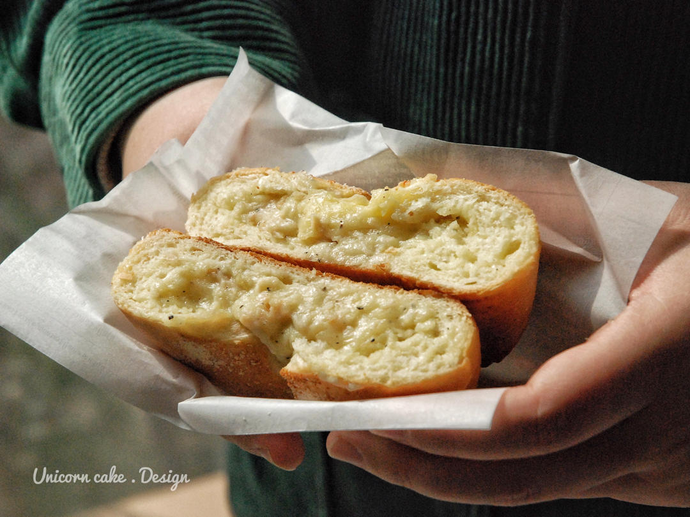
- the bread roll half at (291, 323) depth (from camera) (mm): 229
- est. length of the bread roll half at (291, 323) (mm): 105
